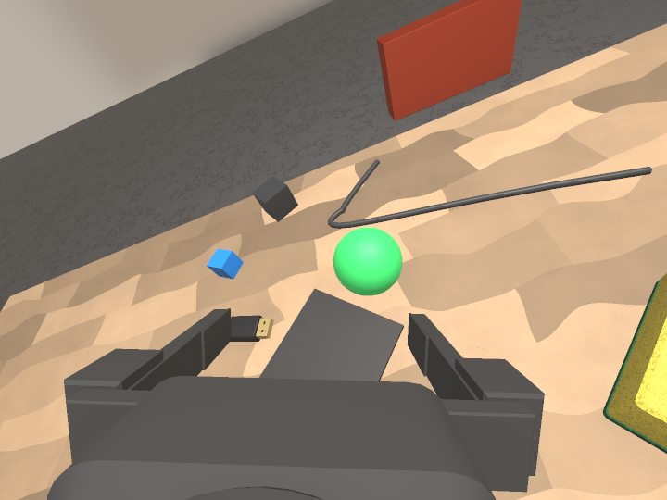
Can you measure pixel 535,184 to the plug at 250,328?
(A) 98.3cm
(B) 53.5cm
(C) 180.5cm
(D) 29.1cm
D
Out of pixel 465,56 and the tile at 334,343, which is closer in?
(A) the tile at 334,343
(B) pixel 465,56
A
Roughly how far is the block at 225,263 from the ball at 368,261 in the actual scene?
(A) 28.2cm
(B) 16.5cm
B
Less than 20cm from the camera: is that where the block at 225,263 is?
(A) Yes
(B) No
B
